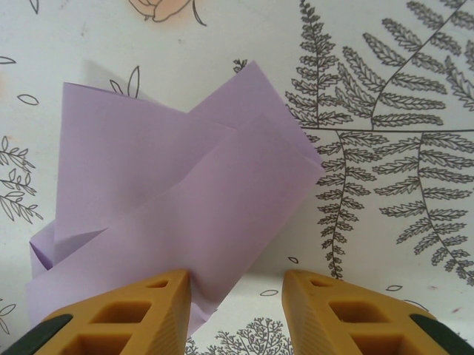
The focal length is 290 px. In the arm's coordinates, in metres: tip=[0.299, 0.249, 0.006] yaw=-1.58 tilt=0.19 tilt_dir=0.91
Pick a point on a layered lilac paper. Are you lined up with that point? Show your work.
Layered lilac paper: pixel (167, 188)
Going straight down, the gripper lands at: (239, 283)
Error right in the image ~ -0.019 m
Error up in the image ~ 0.033 m
Image right, in the arm's axes = (cos(yaw), sin(yaw)) = (cos(-1.58), sin(-1.58)) = (-0.009, -1.000)
Image up, in the arm's axes = (-sin(yaw), cos(yaw)) = (1.000, -0.009)
Move = error right * image right + error up * image up = -0.019 * (-0.009, -1.000) + 0.033 * (1.000, -0.009) = (0.033, 0.019) m
Target = tip + move = (0.299, 0.249) + (0.033, 0.019) = (0.332, 0.268) m
Distance to move = sqrt(0.033**2 + 0.019**2) = 0.038 m
Lined up (within 0.02 m)? 0.038 >= 0.02, so no
